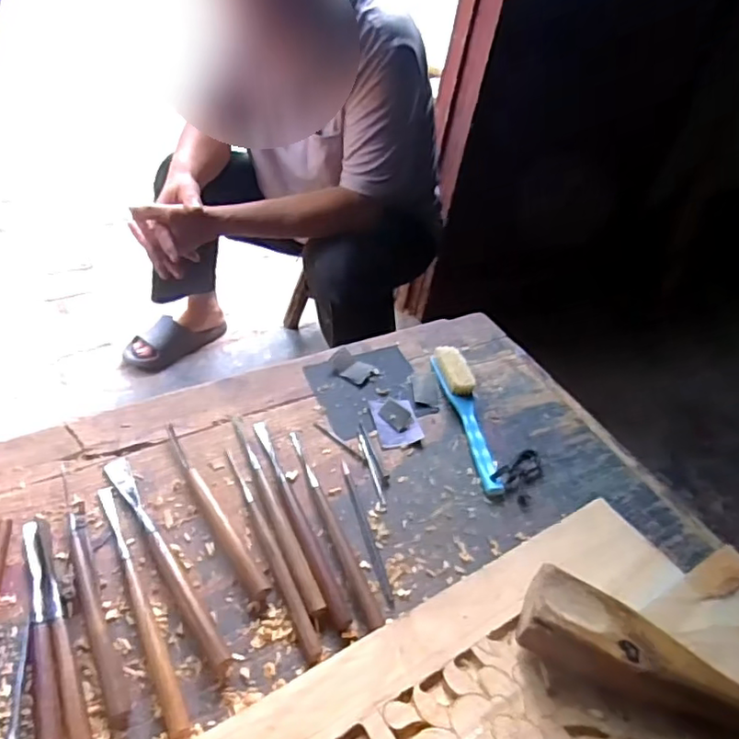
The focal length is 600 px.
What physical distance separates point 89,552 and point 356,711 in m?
0.293

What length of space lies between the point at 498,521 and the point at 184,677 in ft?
1.152

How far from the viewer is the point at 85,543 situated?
0.572m

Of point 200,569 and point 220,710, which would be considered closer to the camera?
point 220,710

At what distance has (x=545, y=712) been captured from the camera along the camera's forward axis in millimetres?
469

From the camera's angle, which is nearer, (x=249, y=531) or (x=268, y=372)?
(x=249, y=531)

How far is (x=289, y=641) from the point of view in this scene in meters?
0.539

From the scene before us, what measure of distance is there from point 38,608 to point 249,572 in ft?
0.596

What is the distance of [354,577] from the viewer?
0.586 metres

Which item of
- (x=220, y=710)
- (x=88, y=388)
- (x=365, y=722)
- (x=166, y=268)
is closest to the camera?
(x=365, y=722)

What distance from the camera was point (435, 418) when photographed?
0.760m

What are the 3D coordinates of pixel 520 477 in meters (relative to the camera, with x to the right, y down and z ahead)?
(0.177, 0.126, 0.700)

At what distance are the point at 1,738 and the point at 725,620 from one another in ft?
2.070

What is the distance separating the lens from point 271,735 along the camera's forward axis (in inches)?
17.05

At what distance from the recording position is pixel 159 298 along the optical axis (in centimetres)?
142.9

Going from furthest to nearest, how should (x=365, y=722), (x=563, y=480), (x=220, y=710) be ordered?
(x=563, y=480), (x=220, y=710), (x=365, y=722)

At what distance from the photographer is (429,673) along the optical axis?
48.2 cm

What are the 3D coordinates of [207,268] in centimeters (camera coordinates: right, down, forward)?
(-40.0, -24.8, 147.8)

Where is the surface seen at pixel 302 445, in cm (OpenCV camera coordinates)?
(-7.8, 8.8, 69.9)

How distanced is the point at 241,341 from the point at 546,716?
124.3cm

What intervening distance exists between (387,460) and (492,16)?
0.980 meters

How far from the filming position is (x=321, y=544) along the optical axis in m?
0.609

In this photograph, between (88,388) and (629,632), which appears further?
(88,388)
